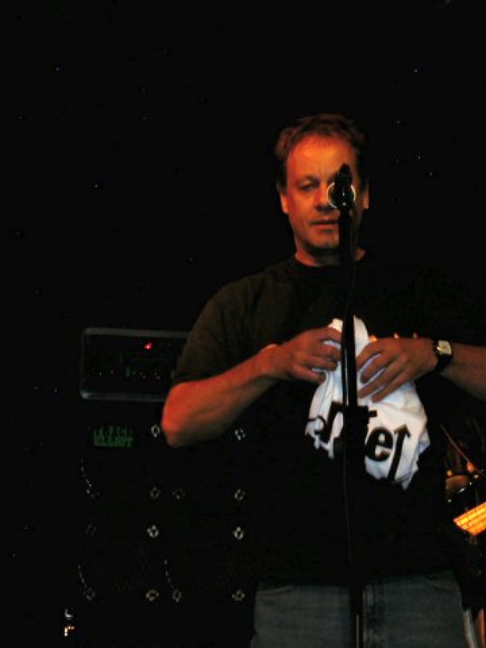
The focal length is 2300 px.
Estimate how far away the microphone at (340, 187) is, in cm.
397.0
